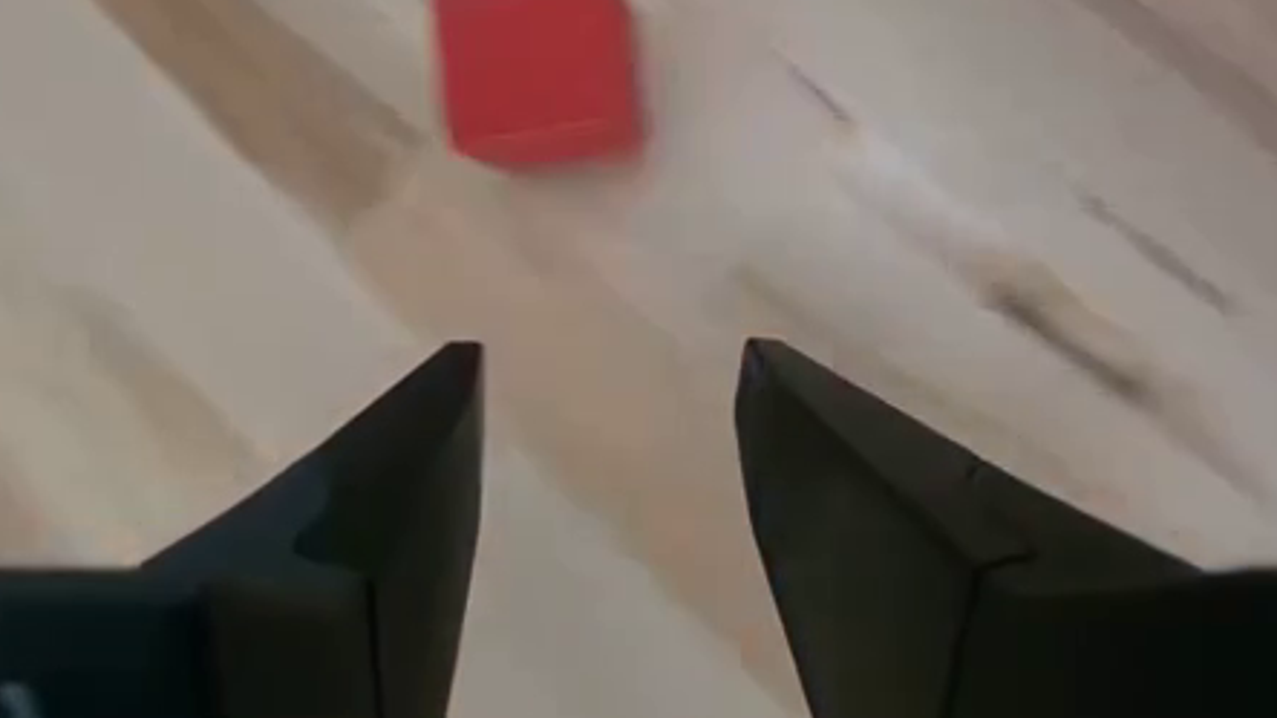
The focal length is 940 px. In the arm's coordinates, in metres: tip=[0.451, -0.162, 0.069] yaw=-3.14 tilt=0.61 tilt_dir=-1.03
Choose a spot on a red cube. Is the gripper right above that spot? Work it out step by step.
Red cube: at (534, 59)
Spot straight below the gripper: (700, 382)
Offset right in the image ≈ -0.022 m
Offset up in the image ≈ 0.053 m
Image right, in the arm's axes = (cos(yaw), sin(yaw)) = (cos(-3.14), sin(-3.14)) = (-1.000, -0.002)
Image up, in the arm's axes = (-sin(yaw), cos(yaw)) = (0.002, -1.000)
Move = offset right * image right + offset up * image up = -0.022 * (-1.000, -0.002) + 0.053 * (0.002, -1.000) = (0.022, -0.053) m
Goal = tip + move = (0.451, -0.162) + (0.022, -0.053) = (0.473, -0.215) m
Length of the move = sqrt(0.022^2 + (-0.053)^2) = 0.057 m
Lined up (within 0.02 m)? 0.057 >= 0.02, so no
